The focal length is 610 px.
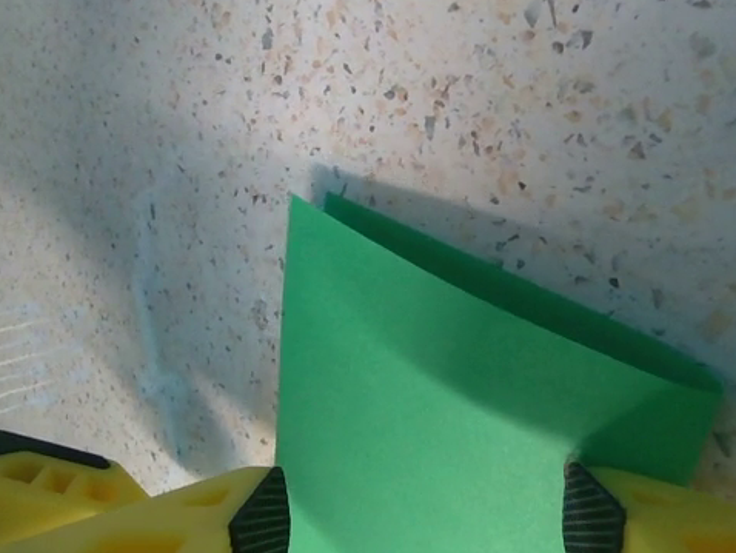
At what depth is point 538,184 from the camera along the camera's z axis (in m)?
0.099

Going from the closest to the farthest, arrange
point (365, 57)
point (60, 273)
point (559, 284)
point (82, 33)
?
point (559, 284)
point (365, 57)
point (82, 33)
point (60, 273)

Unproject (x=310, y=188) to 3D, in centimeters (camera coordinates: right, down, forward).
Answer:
(-1.3, -2.1, 14.3)

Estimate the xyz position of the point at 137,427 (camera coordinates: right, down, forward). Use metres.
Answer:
(-0.095, 0.062, 0.257)

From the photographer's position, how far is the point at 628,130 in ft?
0.282

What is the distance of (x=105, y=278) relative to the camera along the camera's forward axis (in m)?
0.251

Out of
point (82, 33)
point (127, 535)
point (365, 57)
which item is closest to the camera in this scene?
point (127, 535)

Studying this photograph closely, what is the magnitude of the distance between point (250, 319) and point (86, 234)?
119mm

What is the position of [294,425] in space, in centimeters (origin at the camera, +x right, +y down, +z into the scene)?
(-1.9, 3.9, 15.9)

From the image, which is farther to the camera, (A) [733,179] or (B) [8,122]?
(B) [8,122]

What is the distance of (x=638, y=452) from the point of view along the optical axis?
0.292 ft

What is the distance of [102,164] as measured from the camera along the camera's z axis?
0.753ft

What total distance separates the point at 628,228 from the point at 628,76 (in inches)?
0.88

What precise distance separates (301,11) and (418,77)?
3.8 cm

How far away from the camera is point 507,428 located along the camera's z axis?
0.108 meters

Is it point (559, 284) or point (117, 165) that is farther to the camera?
point (117, 165)

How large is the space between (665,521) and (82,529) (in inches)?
2.69

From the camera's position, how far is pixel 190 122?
0.584ft

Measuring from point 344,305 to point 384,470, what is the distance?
39mm

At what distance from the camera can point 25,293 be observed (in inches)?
13.43

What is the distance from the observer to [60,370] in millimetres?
322

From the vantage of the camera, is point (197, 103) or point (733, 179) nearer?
point (733, 179)

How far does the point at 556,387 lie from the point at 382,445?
5.0 cm
